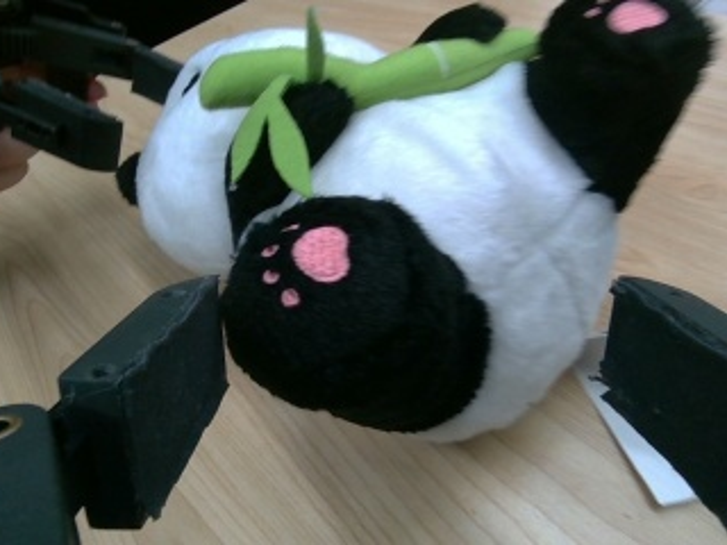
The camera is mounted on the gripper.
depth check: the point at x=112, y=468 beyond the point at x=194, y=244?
No.
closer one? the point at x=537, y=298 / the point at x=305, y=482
The point at x=537, y=298.
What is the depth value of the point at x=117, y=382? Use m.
0.062 m.
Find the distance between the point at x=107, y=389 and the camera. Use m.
0.062 m.
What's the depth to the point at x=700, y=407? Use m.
0.072 m.
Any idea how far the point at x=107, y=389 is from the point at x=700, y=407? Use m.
0.083 m.
